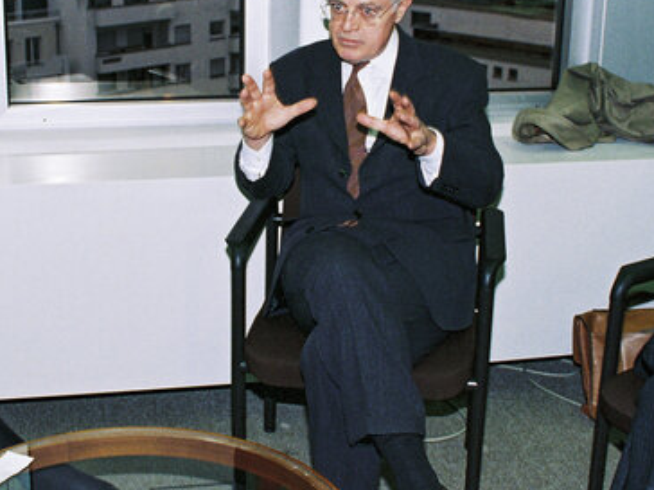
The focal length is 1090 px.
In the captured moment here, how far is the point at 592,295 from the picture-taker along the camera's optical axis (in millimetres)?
3244

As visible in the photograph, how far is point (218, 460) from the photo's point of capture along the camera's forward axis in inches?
78.6

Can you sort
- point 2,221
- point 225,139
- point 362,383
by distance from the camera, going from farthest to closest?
1. point 225,139
2. point 2,221
3. point 362,383

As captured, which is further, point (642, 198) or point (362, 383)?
point (642, 198)

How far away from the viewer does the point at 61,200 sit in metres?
2.77

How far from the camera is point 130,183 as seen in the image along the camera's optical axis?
281 centimetres

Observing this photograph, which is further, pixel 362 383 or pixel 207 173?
pixel 207 173

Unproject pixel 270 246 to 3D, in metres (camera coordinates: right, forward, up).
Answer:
(-0.14, 2.76, 0.00)

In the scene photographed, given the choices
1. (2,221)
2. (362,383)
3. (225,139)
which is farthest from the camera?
(225,139)

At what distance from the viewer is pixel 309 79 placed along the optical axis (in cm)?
264

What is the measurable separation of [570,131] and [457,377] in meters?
1.14

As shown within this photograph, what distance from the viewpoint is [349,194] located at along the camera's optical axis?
2.58 meters

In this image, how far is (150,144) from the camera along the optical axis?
3198mm

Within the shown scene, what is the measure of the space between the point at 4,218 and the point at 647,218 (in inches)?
71.2

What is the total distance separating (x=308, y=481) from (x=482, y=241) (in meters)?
0.82

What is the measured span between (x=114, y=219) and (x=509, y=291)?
1151 millimetres

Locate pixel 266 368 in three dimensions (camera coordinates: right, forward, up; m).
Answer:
(-0.13, 2.38, -0.27)

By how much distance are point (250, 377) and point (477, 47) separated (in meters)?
1.69

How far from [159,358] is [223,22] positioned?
1.05 metres

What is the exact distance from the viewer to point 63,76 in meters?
3.25

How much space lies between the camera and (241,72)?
3.35 metres

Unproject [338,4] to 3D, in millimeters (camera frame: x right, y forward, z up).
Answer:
(27, 2499, 555)

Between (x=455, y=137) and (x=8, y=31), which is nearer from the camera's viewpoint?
(x=455, y=137)
